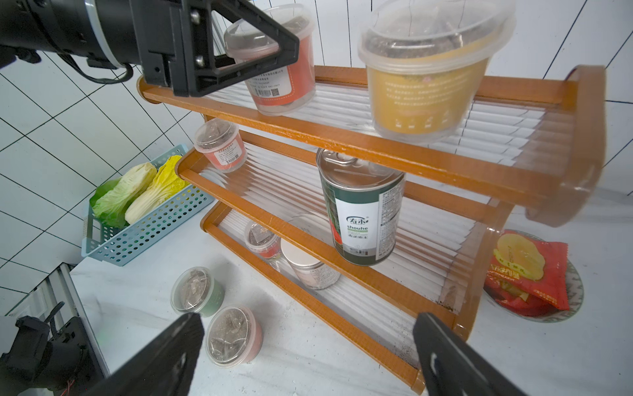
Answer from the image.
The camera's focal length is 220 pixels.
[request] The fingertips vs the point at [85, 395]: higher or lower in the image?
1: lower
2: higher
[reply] 2
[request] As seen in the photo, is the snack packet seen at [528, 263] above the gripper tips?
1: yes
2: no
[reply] 1
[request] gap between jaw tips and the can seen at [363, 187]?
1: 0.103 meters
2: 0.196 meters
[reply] 1
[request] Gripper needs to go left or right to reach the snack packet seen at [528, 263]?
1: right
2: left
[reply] 1
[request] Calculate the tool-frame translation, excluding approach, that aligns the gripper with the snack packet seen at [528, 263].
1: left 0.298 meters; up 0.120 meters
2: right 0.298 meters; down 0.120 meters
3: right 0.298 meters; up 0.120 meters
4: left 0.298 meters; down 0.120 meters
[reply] 2
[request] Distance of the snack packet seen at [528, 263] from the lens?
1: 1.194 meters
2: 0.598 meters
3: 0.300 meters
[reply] 3
